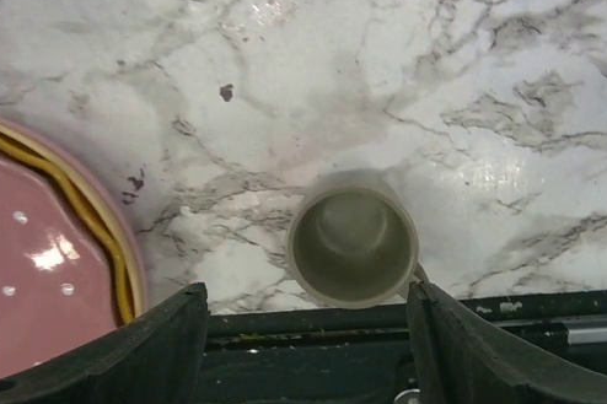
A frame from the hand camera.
| the pink plate located at (x=21, y=275) distance from fingertips | 20cm. |
| the olive-grey ceramic mug L/R of the gripper | Right. |
| forward distance from the fingertips along the tool axis to the olive-grey ceramic mug | 11cm. |
